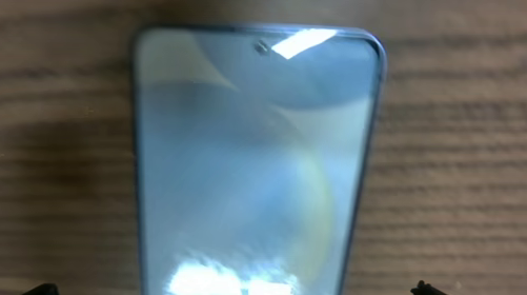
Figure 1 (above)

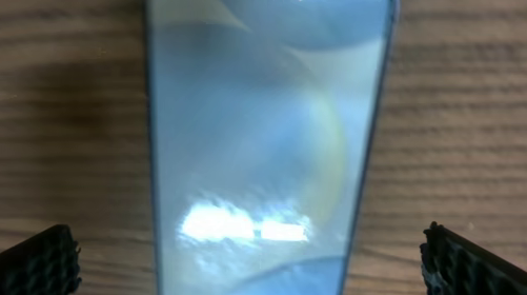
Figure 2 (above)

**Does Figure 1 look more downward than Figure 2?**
no

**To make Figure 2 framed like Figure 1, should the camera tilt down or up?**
up

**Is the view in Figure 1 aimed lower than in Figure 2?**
no

